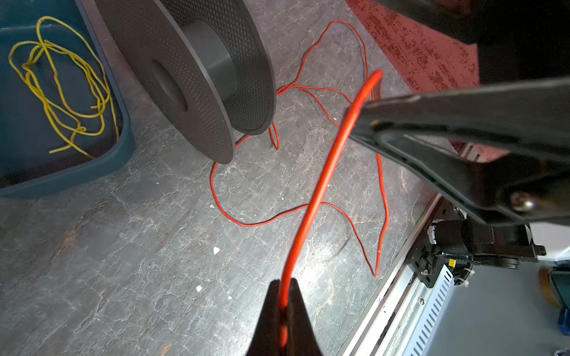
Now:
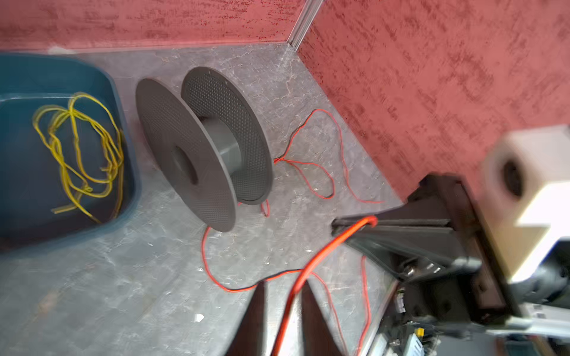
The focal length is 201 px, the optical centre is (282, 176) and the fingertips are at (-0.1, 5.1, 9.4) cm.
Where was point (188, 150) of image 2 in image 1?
[167, 63]
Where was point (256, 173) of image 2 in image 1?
[256, 94]
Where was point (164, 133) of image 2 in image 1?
[138, 45]
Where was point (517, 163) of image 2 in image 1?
out of view
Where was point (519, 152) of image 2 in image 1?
out of view
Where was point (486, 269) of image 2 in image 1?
out of view
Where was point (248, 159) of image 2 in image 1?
[245, 77]
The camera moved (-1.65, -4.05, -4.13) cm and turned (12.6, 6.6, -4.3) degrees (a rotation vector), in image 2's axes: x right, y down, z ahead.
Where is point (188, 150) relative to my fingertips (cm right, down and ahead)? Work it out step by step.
Match in image 1: (167, 63)
Lens distortion: small
With the camera's turn undone = (167, 63) rotated by (-12.6, -6.6, 4.3) degrees = (155, 101)
Disparity in y = 101 − 150 = -49 px
Pixels from centre = 101 − 176 = -75 px
Depth = (focal length × move down − pixels from centre × move ahead) / disparity = (201 × (-4.05) − (-75) × (-4.13)) / (-49) = (-814.05 − 309.75) / (-49) = -1123.8 / (-49) = 22.9 cm
Right of the camera ≈ -10.8 cm
Down from the camera ≈ -2.8 cm
From the fingertips = (right, down, depth) − fingertips = (-10.8, -2.8, 22.9) − (-0.1, 5.1, 9.4) = (-10.7, -7.9, 13.5) cm
Between the fingers? no
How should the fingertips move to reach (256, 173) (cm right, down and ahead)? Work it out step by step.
Match in image 1: (256, 94)
Lens distortion: small, but non-square pixels can throw off triangulation
Depth ≈ 27.9 cm
Right of the camera = (x − centre x) × depth / focal length = (256 − 282) × 27.9 / 201 = -3.6 cm
Down from the camera = (y − centre y) × depth / focal length = (173 − 176) × 27.9 / 201 = -0.4 cm
From the fingertips = (right, down, depth) − fingertips = (-3.6, -0.4, 27.9) − (-0.1, 5.1, 9.4) = (-3.5, -5.5, 18.5) cm
Between the fingers? no
